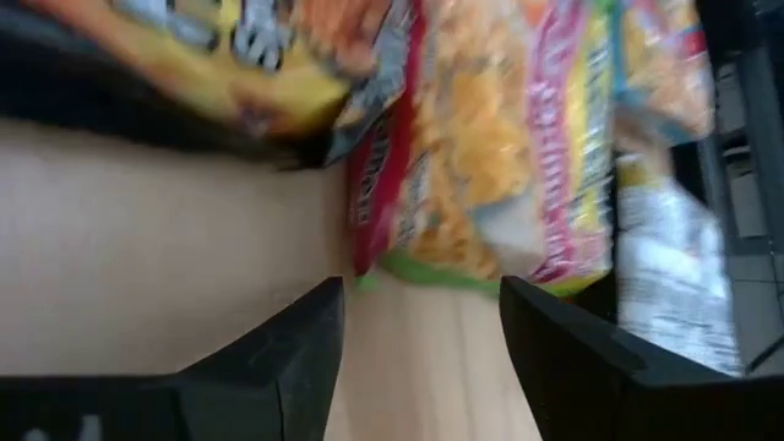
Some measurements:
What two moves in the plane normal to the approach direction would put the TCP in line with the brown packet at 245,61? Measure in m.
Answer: Left by 0.041 m, up by 0.059 m.
